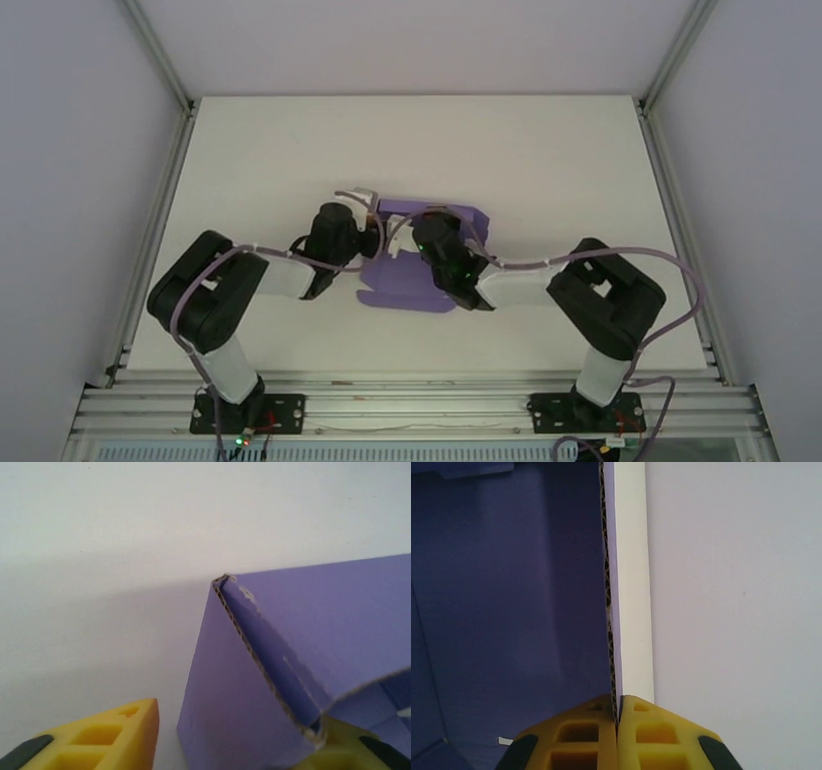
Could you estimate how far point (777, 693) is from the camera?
The camera is 47.8 centimetres from point (777, 693).
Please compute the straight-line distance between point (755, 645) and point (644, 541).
Estimated: 28.3 centimetres.
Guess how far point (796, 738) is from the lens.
Its depth is about 49.3 centimetres.
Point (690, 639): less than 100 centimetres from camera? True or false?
True
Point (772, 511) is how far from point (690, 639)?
Around 26.6 centimetres, point to point.
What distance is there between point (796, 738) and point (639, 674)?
About 34.3 centimetres.
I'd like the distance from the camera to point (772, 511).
39.0 centimetres, roughly.
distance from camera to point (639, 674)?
The camera is 47.7 centimetres from point (639, 674).
